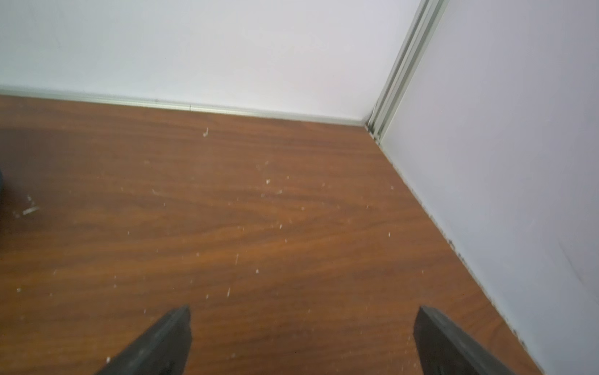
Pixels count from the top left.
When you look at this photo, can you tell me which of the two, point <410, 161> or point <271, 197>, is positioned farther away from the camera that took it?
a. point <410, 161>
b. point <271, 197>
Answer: a
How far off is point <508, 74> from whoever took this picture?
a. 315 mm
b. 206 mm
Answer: a
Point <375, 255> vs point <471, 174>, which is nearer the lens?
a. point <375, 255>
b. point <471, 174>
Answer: a
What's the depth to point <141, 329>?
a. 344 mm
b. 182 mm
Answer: b
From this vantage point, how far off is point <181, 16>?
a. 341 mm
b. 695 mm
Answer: a
